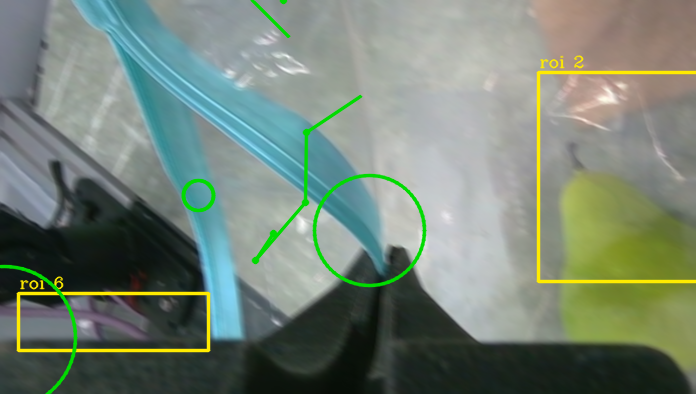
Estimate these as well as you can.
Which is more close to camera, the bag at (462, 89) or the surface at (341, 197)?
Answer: surface at (341, 197)
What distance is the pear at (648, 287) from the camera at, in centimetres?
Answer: 23.6
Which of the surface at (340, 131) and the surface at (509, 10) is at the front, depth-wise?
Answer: surface at (509, 10)
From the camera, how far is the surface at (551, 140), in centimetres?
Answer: 26.1
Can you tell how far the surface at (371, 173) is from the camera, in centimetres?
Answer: 33.4
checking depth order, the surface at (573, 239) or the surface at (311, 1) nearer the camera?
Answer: surface at (573, 239)
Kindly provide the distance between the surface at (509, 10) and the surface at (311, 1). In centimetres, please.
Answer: 14.7
